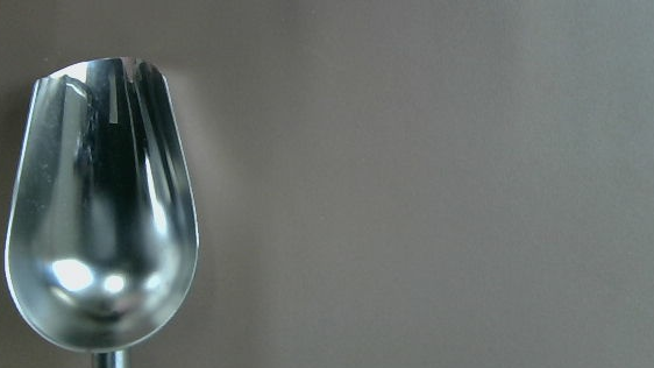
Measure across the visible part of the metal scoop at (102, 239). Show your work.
Physical size ~ 14.7 cm
Opposite edges: (86, 351), (129, 58)
Apparent size = sqrt((129 - 86)**2 + (351 - 58)**2) = 296 px
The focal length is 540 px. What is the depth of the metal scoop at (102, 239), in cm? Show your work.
Depth = focal length * physical size / apparent size = 540 * 14.7 / 296 = 26.8 cm
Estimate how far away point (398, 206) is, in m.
0.293
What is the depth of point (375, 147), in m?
0.291
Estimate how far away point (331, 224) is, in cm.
29.5
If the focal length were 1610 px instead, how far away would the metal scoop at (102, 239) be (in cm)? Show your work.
Depth = focal length * physical size / apparent size = 1610 * 14.7 / 296 = 80.0 cm
